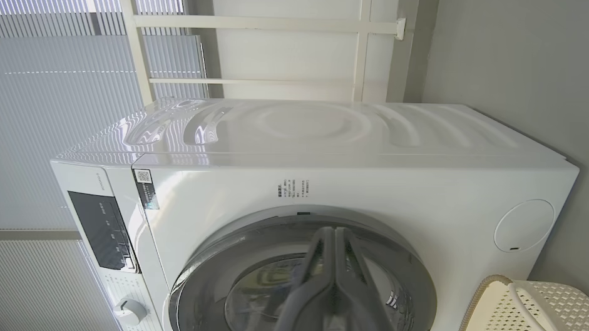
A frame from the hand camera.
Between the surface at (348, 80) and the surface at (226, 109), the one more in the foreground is the surface at (226, 109).
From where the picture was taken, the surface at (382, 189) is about 0.433 m away.
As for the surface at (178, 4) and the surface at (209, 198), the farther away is the surface at (178, 4).
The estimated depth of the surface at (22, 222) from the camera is 1.498 m.
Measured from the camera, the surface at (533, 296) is 0.387 m away.
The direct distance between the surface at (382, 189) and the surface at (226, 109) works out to 0.396 m.
